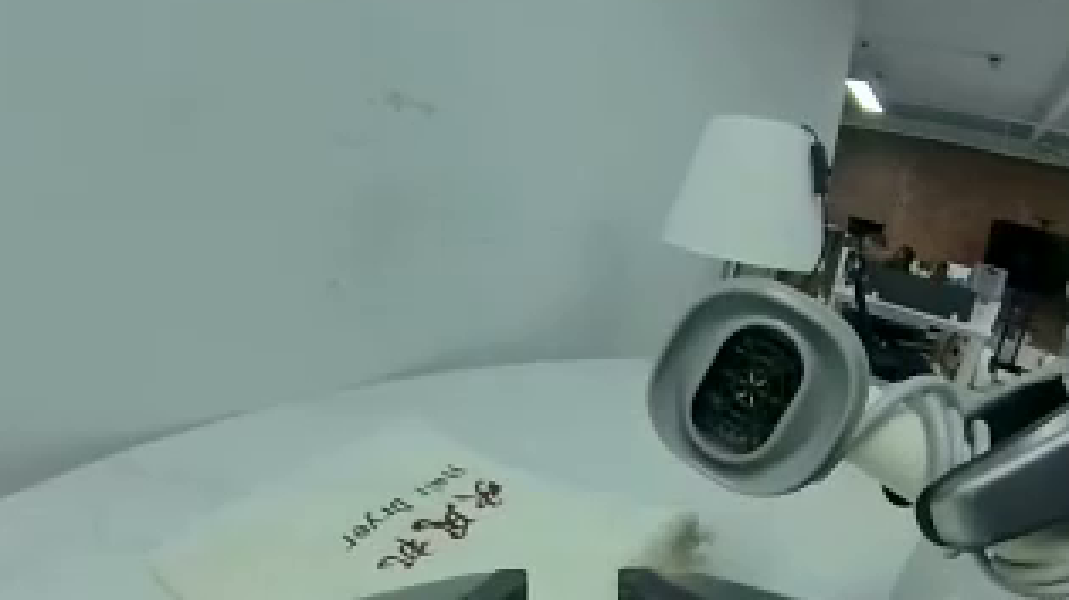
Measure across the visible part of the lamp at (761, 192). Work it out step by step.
True size ≈ 16.0 cm
Endpoints: (687, 178), (821, 205)
Size in the image = √((821 − 687)² + (205 − 178)²) = 137 px
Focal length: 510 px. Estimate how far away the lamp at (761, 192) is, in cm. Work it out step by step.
Distance from the camera = focal length × true size / size in the image = 510 × 16.0 / 137 = 59.6 cm
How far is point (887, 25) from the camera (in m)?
3.181
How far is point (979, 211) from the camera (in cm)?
413.9
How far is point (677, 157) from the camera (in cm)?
93.3
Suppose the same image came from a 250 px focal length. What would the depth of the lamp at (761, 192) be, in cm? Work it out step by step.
Distance from the camera = focal length × true size / size in the image = 250 × 16.0 / 137 = 29.2 cm
